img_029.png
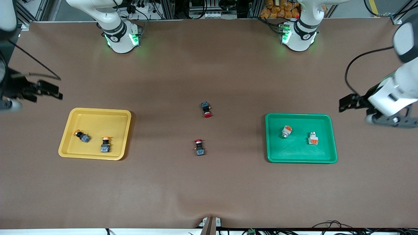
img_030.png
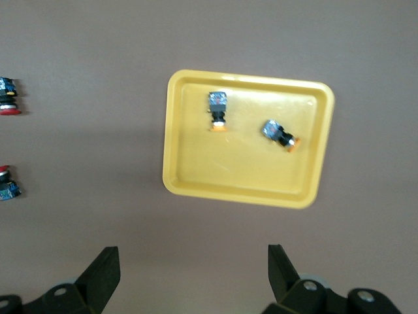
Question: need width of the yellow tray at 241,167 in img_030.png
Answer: 334 millimetres.

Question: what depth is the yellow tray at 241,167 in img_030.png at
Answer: 561 millimetres.

